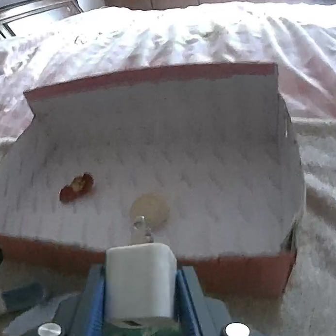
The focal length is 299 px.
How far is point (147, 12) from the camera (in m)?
1.272
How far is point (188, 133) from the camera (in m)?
0.303
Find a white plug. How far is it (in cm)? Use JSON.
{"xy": [140, 284], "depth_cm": 10.2}
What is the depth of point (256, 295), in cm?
18.2
